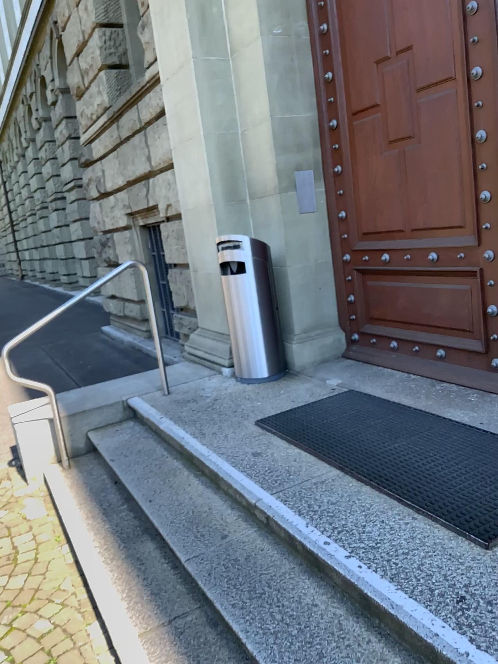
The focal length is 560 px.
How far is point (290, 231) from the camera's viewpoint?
3965 millimetres

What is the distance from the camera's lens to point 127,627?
6.98ft

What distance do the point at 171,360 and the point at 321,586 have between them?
3.05m

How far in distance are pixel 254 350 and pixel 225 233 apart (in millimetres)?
986

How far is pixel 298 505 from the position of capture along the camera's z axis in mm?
2213

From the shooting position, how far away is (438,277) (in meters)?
3.29

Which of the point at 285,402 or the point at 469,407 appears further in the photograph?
the point at 285,402

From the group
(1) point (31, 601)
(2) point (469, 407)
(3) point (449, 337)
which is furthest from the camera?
(3) point (449, 337)

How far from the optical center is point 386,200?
3541mm

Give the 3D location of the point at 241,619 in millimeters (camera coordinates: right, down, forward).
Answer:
(-22, 982, 1852)

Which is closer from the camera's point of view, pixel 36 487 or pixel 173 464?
pixel 173 464

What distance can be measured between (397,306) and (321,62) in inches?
68.3

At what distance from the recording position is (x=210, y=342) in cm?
452

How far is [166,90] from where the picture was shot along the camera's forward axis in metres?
4.47

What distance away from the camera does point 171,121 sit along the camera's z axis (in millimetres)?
4461

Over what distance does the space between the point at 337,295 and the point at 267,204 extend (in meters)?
0.85

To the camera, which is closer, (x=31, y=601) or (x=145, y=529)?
(x=31, y=601)

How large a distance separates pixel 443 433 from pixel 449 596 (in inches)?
44.3

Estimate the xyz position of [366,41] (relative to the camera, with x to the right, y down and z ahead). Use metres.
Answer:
(0.73, -1.76, 3.47)

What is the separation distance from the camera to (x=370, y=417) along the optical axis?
2.94m

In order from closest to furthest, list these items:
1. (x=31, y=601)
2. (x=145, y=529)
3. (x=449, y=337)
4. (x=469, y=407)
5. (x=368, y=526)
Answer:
1. (x=368, y=526)
2. (x=31, y=601)
3. (x=145, y=529)
4. (x=469, y=407)
5. (x=449, y=337)

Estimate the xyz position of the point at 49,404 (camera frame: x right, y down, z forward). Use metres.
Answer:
(-1.34, 0.54, 3.75)

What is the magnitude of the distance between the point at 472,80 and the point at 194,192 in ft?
6.83
